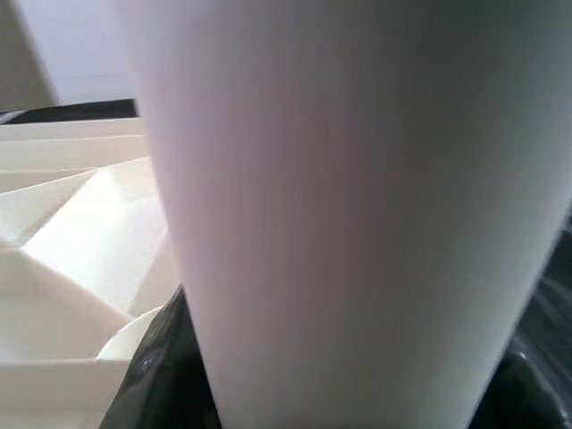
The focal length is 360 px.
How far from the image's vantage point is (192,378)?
0.061m

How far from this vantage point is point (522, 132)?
0.046 m

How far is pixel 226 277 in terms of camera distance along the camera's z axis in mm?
60

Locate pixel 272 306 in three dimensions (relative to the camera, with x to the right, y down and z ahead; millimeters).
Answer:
(-2, 16, 59)

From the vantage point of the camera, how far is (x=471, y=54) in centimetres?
4.2

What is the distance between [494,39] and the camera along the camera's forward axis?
0.134ft

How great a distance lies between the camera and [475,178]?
0.155 ft

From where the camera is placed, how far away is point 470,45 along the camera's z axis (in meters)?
0.041

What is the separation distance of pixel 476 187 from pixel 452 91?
0.013 metres

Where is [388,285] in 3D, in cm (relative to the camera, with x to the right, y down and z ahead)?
(1.5, 1.1, 5.4)

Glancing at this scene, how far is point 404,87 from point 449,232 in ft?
0.069

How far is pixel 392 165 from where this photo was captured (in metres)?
0.046

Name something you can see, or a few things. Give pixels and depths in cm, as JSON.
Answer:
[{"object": "leg", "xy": [340, 206], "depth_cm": 5.0}]
